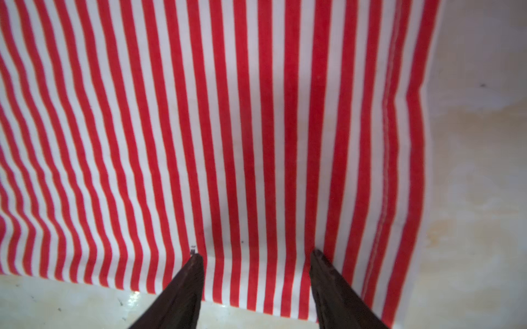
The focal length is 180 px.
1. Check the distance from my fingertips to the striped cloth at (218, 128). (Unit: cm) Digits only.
6.6
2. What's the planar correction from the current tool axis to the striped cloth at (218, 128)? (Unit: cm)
left by 1.7 / up by 6.0
